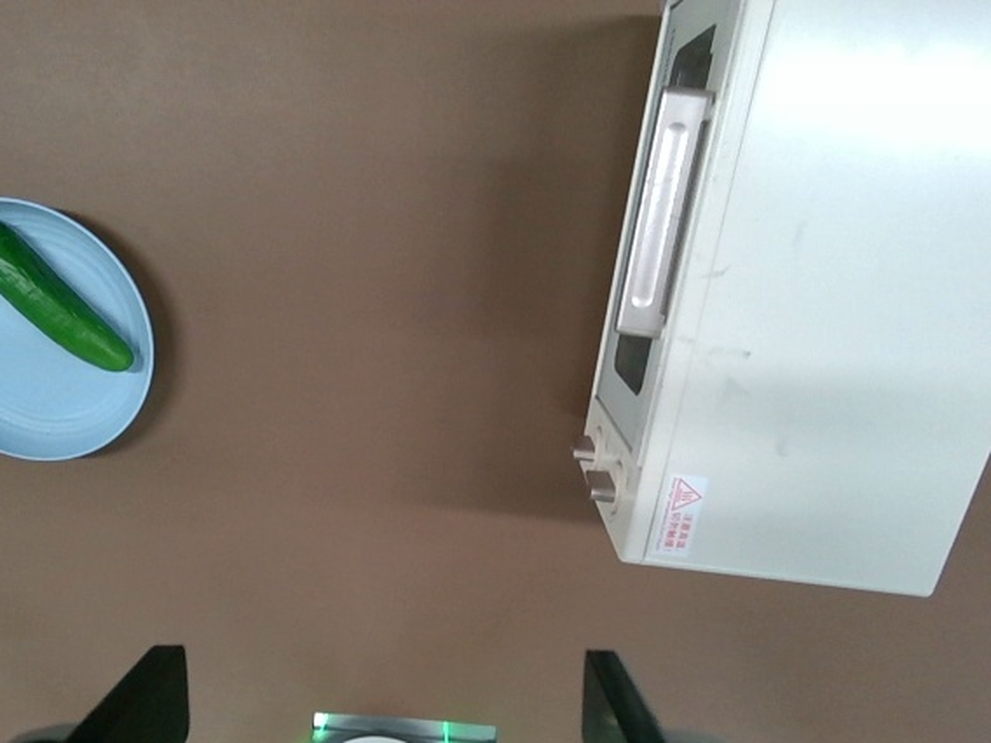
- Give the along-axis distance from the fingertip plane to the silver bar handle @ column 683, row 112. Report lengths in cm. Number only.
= 22.5
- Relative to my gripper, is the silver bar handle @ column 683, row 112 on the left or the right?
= right
